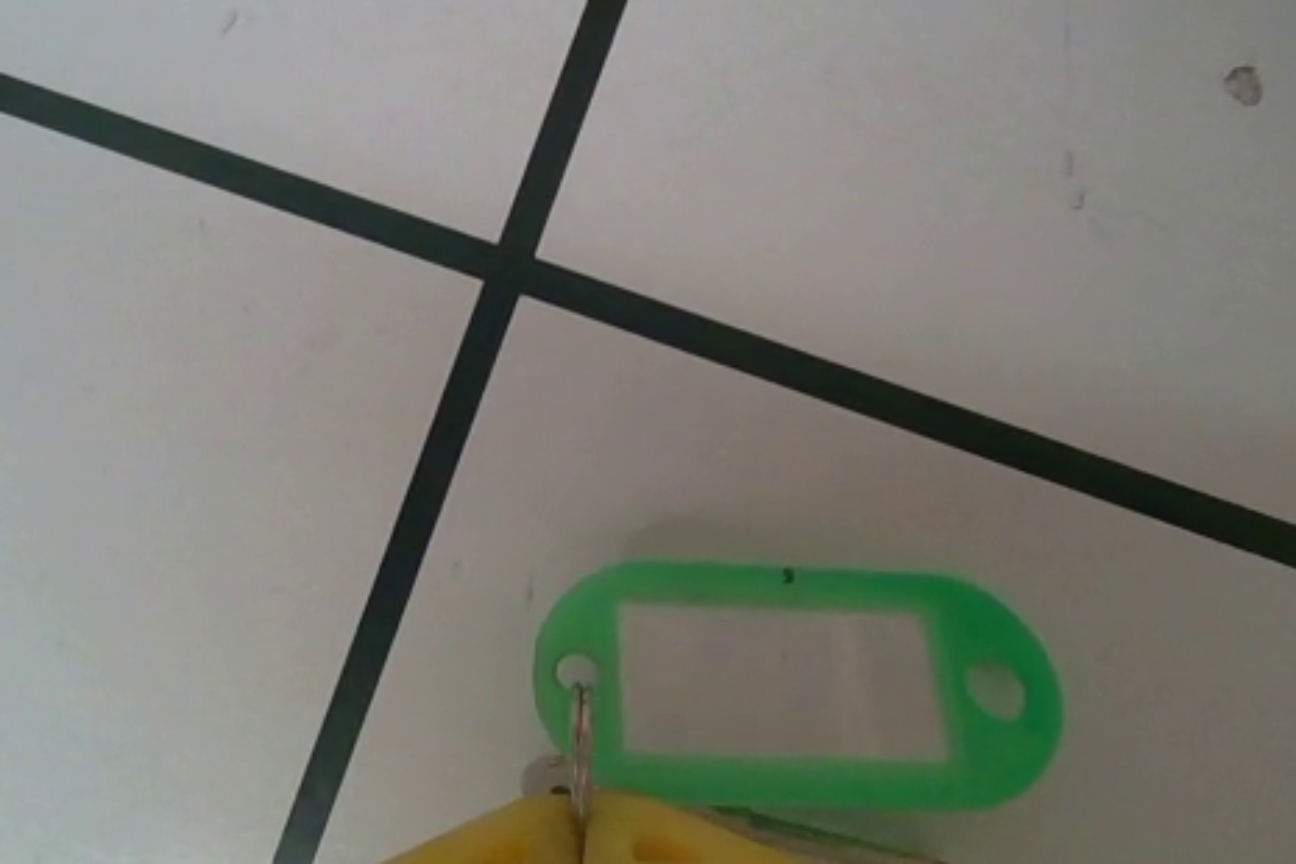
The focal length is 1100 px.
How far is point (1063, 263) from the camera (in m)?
0.108
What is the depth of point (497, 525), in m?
0.111
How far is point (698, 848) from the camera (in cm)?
8.0
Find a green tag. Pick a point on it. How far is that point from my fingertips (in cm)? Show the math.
Where the fingertips would meet: pixel (580, 858), depth ~ 9.3 cm
Green tag: pixel (739, 634), depth ~ 10.9 cm
Forward = object depth - fingertip depth = 10.9 - 9.3 = 1.6 cm
Right of the fingertips ~ 1.6 cm
Down from the fingertips ~ -1.6 cm
Total distance = sqrt(forward**2 + right**2 + down**2) = sqrt(1.6**2 + 1.6**2 + (-1.6)**2) = 2.8 cm
